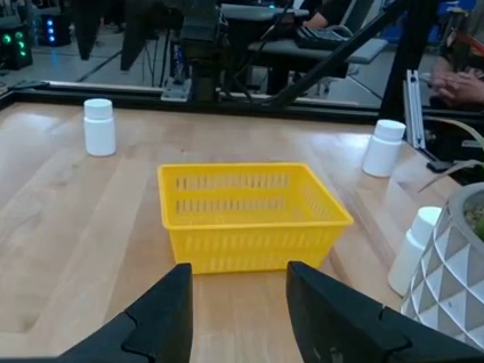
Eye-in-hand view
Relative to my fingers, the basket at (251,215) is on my right.
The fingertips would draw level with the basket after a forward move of 0.268m.
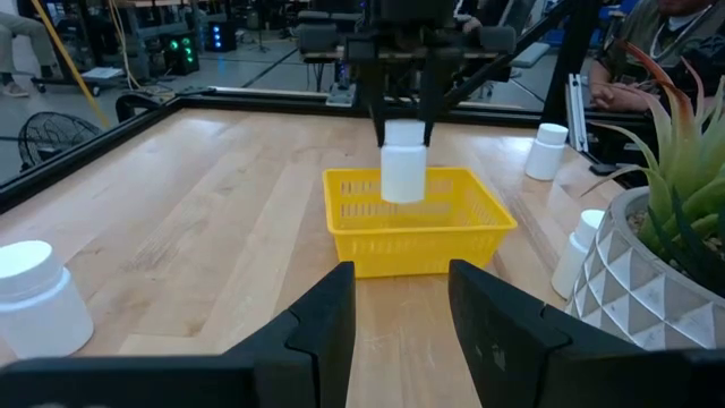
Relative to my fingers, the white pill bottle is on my right.
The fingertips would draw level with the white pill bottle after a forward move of 0.219m.
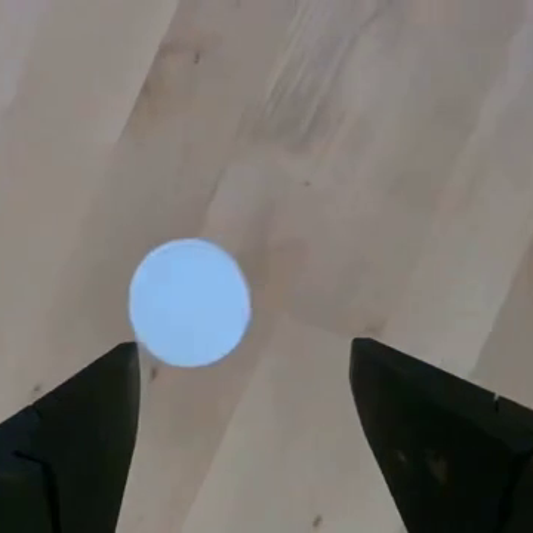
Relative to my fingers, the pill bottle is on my left.
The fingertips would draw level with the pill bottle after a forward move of 0.028m.
